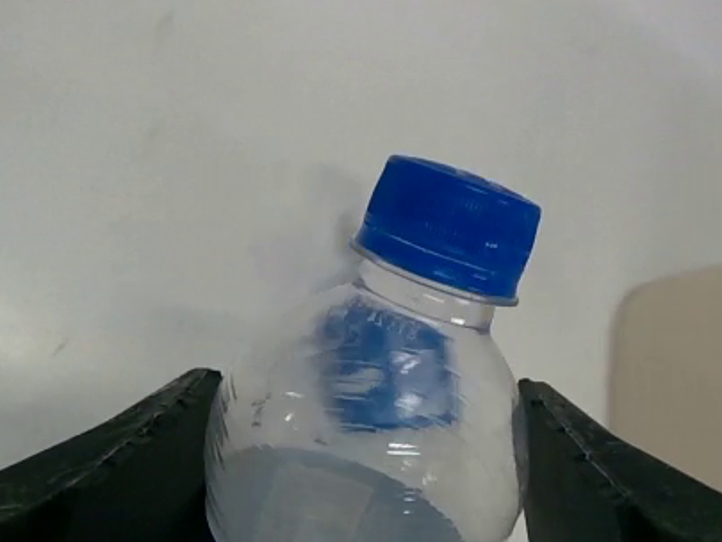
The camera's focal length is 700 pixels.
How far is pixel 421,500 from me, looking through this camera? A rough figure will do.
Its depth is about 11 centimeters.
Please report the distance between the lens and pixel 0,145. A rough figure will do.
The depth is 30 centimeters.
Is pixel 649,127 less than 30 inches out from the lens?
Yes
